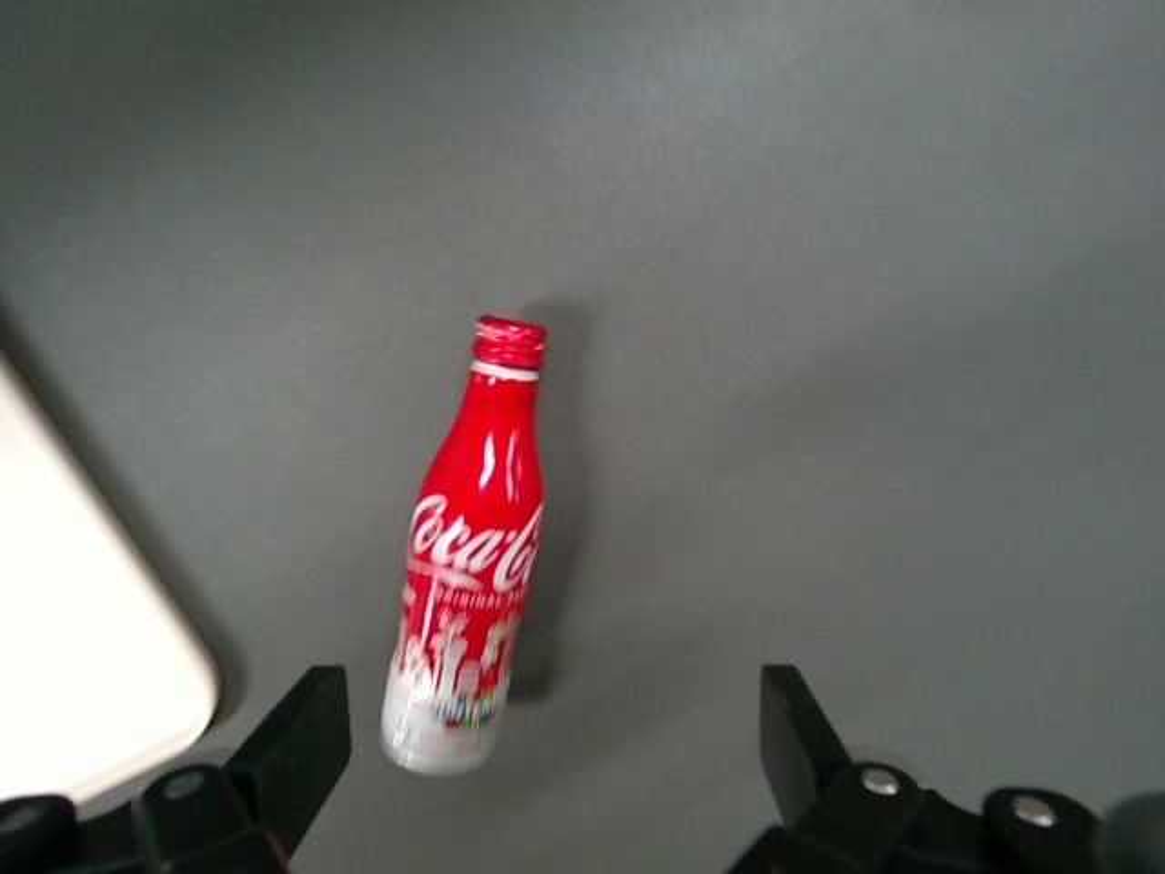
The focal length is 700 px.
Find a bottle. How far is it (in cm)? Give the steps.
Location: (476, 528)
Edge pixels: (434, 773), (510, 318)
Size in pixels = sqrt((510 - 434)^2 + (773 - 318)^2) = 461 px
Actual size: about 17.7 cm
Depth = focal length * actual size / size in pixels = 700 * 17.7 / 461 = 26.9 cm
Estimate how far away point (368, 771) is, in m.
0.335
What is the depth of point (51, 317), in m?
0.296
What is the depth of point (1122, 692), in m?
0.328
